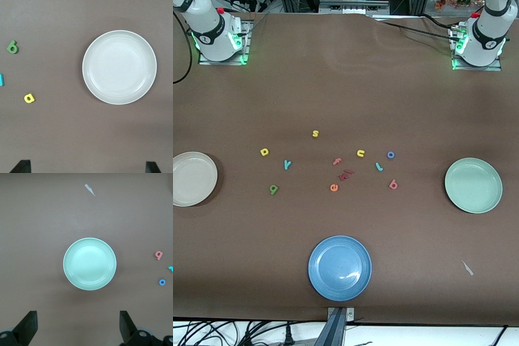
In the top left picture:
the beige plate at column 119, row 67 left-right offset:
0.06 m to the right.
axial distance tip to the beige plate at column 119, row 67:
0.39 m.
